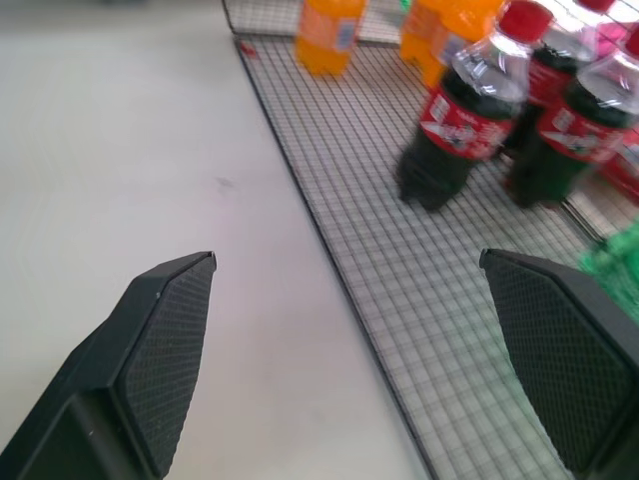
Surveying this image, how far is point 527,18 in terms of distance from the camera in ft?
0.776

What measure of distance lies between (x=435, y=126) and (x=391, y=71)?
0.226 metres

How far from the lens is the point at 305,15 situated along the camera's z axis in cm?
38.2

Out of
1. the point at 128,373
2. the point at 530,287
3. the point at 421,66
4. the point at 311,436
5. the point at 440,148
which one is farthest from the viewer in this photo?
the point at 421,66

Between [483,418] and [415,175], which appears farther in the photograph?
[415,175]

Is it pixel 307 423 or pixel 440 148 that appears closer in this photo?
pixel 307 423

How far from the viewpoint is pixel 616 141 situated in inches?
11.97

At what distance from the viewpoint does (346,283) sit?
27.0cm

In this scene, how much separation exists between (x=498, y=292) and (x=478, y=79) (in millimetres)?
208

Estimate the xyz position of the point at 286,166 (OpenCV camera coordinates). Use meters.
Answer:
(-0.025, -0.062, 0.328)

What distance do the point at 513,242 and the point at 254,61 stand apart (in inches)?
12.44

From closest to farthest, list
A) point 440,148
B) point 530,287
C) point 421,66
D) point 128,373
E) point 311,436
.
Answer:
point 128,373 → point 530,287 → point 311,436 → point 440,148 → point 421,66

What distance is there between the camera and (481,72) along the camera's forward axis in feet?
0.837

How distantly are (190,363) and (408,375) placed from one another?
7.32 inches

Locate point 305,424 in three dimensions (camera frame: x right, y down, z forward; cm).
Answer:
(-0.6, 9.8, 20.9)

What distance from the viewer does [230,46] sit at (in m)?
0.424

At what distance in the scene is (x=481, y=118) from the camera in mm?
263

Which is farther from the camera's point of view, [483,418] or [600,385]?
[483,418]

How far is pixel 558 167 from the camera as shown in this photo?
32.7 centimetres

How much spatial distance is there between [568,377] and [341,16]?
1.263 ft

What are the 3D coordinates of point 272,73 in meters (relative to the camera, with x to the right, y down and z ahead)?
(-0.047, -0.177, 0.415)

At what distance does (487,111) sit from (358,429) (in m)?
0.214

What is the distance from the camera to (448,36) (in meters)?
0.410
